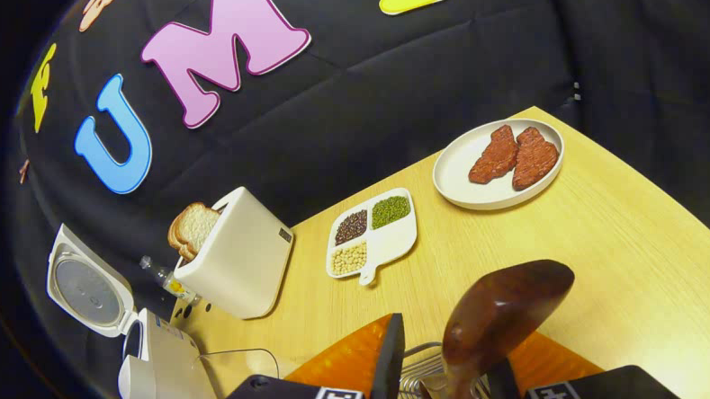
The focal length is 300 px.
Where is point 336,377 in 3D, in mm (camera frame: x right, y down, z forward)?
(-12, 70, 83)

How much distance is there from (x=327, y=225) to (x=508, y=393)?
1.592ft

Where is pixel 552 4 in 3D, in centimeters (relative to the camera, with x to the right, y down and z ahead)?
(42.7, -54.8, 41.6)

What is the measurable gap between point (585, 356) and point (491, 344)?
168mm

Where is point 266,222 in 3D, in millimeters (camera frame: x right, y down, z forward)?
(-168, 48, 522)

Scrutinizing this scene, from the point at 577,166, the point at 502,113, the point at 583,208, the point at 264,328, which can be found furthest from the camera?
the point at 502,113

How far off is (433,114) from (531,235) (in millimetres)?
421

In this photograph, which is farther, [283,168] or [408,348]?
[283,168]

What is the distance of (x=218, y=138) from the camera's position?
1.955 ft

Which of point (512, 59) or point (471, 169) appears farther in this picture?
point (512, 59)

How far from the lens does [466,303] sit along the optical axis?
7.2 cm

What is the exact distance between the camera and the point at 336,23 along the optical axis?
0.477 metres

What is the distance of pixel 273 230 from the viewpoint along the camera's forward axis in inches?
20.75

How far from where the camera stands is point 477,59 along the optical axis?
20.30 inches

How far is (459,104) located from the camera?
57.6 centimetres

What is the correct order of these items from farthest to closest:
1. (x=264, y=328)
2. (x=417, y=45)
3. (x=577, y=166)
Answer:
(x=417, y=45) > (x=264, y=328) > (x=577, y=166)

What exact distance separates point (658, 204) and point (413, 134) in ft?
1.666

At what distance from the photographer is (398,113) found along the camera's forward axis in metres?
0.586

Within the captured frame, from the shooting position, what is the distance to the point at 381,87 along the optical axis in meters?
0.553

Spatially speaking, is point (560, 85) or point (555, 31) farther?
point (560, 85)

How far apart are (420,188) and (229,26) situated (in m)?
0.552

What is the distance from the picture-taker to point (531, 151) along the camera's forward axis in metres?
0.318

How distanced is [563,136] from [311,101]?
0.475 meters
